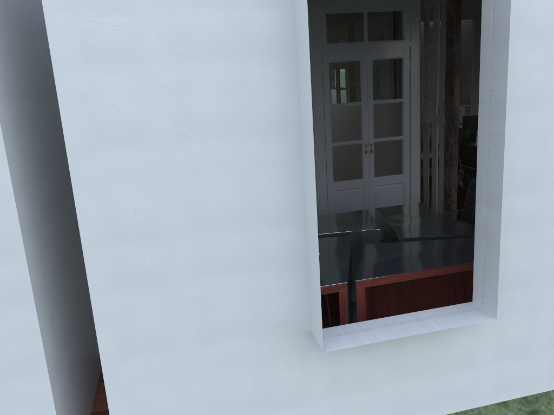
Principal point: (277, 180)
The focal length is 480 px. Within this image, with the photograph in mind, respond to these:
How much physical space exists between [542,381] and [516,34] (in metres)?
2.07

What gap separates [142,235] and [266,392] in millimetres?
1072

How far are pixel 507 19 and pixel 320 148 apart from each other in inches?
127

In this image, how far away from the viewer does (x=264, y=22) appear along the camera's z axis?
2.12 metres

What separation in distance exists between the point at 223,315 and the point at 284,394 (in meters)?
0.59

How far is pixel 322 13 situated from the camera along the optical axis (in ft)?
16.5

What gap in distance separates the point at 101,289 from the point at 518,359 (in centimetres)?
240

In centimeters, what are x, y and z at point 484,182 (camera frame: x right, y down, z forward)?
(107, 1, 247)

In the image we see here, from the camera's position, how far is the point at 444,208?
5.71 meters

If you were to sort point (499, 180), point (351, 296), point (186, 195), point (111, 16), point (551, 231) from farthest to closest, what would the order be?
point (351, 296)
point (551, 231)
point (499, 180)
point (186, 195)
point (111, 16)

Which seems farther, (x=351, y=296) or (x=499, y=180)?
(x=351, y=296)

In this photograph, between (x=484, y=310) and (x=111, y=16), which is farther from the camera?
(x=484, y=310)

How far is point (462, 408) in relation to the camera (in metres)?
2.83

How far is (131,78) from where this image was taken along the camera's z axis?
6.72 feet

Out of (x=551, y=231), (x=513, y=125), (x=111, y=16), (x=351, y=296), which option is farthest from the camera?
(x=351, y=296)

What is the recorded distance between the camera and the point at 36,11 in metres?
2.77

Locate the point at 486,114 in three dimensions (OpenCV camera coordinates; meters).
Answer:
(1.05, -0.33, 2.39)

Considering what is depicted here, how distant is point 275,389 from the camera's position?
252 cm

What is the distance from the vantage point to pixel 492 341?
2.78m

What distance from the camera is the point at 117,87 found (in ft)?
6.70

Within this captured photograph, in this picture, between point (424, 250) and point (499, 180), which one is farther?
point (424, 250)

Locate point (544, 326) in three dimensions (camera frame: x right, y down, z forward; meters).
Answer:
(1.59, 0.86, 2.84)

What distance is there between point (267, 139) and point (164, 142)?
1.53ft
